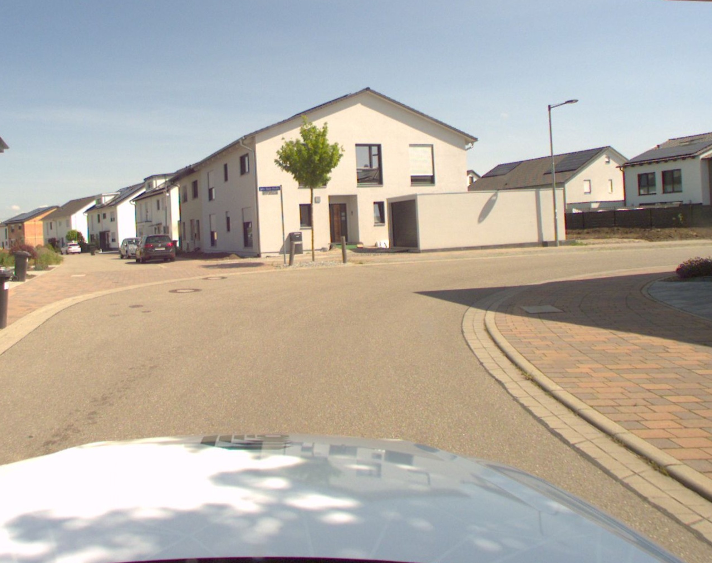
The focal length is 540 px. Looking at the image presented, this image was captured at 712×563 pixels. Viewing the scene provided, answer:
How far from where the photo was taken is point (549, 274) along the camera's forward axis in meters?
15.8

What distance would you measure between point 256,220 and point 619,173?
52957 millimetres

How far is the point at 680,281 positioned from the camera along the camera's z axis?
1268 cm

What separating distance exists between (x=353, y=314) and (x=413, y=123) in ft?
76.5

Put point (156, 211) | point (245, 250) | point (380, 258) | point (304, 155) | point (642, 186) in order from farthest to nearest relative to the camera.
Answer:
point (642, 186), point (156, 211), point (245, 250), point (380, 258), point (304, 155)

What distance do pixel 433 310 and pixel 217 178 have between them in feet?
83.0

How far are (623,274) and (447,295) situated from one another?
5.60m

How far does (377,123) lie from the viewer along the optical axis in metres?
29.4

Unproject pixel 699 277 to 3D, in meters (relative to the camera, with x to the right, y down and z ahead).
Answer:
(6.45, -0.18, 12.36)

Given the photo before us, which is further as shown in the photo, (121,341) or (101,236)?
(101,236)

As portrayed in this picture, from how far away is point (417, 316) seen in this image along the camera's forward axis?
9.51 meters

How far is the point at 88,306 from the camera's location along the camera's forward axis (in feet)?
34.0

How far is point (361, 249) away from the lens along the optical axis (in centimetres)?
2775

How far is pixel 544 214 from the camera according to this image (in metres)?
27.3

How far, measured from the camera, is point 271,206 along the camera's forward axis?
1051 inches

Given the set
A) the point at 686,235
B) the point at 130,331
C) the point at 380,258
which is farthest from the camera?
the point at 686,235

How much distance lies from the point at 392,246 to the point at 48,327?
20564 mm

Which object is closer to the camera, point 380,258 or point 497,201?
point 380,258

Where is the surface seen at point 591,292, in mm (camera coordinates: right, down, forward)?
(4280, 147, 11626)

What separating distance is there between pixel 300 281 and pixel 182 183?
30.5m

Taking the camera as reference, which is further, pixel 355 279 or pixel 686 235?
pixel 686 235

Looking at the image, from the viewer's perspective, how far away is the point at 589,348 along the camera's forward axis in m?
7.00

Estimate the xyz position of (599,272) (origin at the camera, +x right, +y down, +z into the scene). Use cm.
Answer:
(625, -35, 1639)
